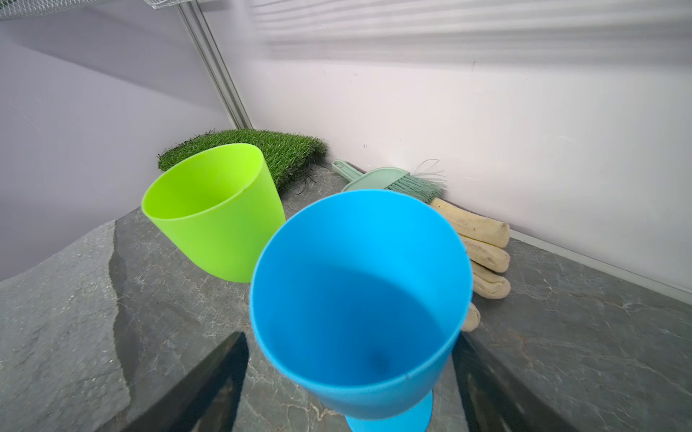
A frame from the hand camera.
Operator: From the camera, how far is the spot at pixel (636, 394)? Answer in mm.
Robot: About 173 millimeters.
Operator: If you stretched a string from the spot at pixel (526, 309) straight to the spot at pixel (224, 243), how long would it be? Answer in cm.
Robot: About 26.4 centimeters.
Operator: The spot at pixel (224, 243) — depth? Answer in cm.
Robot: About 15.7 centimeters.
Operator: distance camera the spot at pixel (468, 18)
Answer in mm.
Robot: About 228 millimeters.
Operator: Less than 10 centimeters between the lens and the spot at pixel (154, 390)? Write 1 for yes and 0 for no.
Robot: 0
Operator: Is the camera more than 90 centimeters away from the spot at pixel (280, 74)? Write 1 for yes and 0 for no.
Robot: 0
